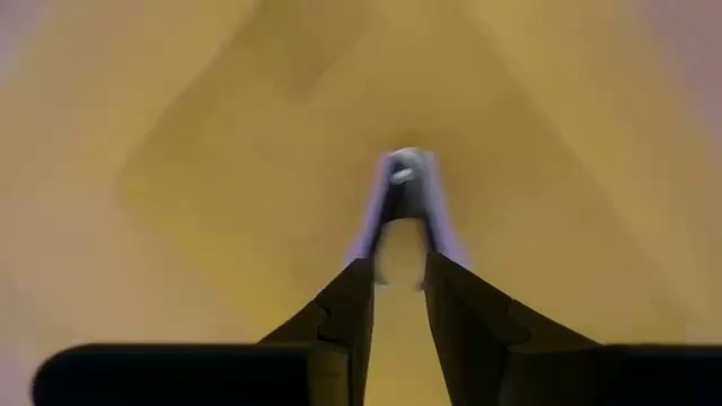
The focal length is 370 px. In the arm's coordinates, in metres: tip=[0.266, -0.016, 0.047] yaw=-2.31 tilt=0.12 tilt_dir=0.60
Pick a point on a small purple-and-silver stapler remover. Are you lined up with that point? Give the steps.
Small purple-and-silver stapler remover: pixel (403, 194)
Going straight down, the gripper lands at: (400, 212)
Offset right in the image ≈ 0.001 m
Offset up in the image ≈ 0.008 m
Image right, in the arm's axes = (cos(yaw), sin(yaw)) = (cos(-2.31), sin(-2.31)) = (-0.674, -0.739)
Image up, in the arm's axes = (-sin(yaw), cos(yaw)) = (0.739, -0.674)
Move = offset right × image right + offset up × image up = 0.001 × (-0.674, -0.739) + 0.008 × (0.739, -0.674) = (0.005, -0.006) m
Goal = tip + move = (0.266, -0.016) + (0.005, -0.006) = (0.271, -0.022) m
Length of the move = √(0.005² + (-0.006)²) = 0.008 m
Lined up (within 0.02 m)? 0.008 < 0.02, so yes
